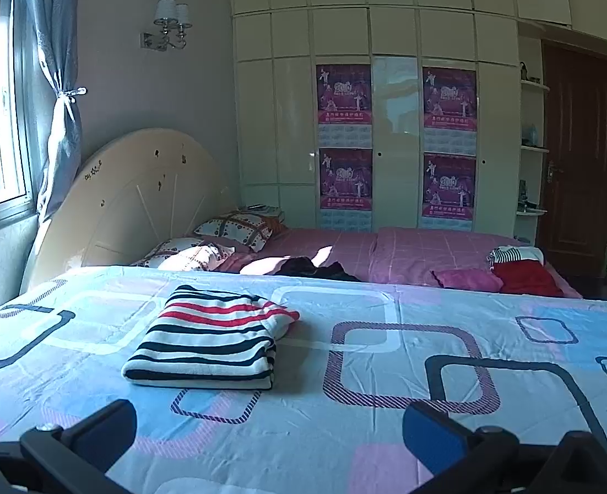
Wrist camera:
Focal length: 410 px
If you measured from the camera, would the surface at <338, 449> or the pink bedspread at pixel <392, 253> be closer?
the surface at <338, 449>

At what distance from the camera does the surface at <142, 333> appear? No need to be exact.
2 feet

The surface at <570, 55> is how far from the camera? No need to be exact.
9 feet

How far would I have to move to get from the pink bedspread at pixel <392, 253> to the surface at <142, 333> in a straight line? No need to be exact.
5 feet

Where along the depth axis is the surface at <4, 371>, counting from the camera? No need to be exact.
2 feet

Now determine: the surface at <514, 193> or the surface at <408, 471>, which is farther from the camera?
the surface at <514, 193>

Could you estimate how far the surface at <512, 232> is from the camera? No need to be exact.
9 feet

